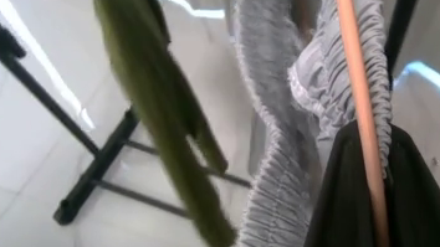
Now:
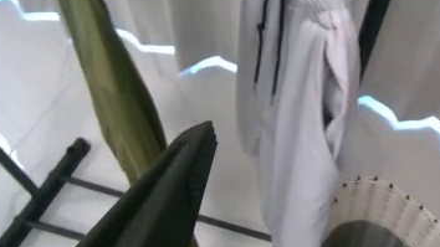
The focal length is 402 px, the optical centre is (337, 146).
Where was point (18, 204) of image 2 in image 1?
[83, 163]
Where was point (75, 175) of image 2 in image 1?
[132, 138]
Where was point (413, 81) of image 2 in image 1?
out of view
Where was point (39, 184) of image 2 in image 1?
[100, 146]
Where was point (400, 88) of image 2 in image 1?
out of view
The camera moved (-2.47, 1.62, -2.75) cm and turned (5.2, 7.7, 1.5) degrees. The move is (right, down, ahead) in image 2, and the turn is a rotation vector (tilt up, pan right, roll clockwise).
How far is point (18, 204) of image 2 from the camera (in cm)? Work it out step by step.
Match in image 1: (83, 163)
Lens distortion: too large to triangulate
Depth: about 108.0 cm
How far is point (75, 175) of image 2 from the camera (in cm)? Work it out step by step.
Match in image 1: (132, 138)
Lens distortion: too large to triangulate
Depth: about 115.8 cm
